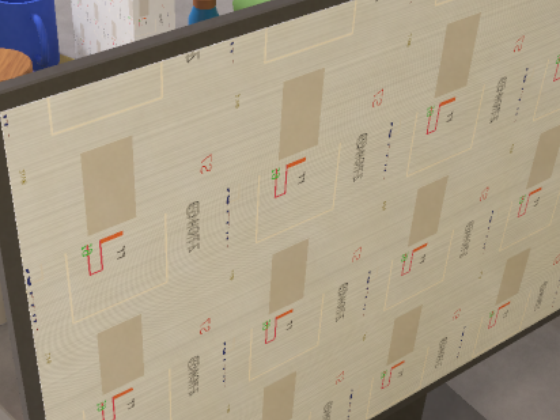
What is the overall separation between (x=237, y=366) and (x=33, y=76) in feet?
0.84

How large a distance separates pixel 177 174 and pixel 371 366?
0.28 metres

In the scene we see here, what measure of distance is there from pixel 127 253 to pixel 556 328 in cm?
63.1

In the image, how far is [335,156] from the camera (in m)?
0.56

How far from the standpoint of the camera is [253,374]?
62.2 cm

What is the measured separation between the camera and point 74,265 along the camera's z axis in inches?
18.74

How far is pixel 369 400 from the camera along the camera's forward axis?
735mm

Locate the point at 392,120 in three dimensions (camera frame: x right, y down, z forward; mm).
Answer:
(63, -51, 570)

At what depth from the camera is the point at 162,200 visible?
0.49 meters

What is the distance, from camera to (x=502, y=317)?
2.621 feet

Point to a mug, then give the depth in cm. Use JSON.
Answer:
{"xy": [25, 19], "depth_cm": 128.1}

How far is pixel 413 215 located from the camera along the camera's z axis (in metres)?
0.64

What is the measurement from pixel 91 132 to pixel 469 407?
1.878 feet

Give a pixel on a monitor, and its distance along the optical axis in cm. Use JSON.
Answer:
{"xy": [332, 239], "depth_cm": 59.7}

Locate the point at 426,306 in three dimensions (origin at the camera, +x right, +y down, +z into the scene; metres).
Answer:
(0.104, 0.068, 0.712)

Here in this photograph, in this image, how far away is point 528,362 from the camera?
0.97 m
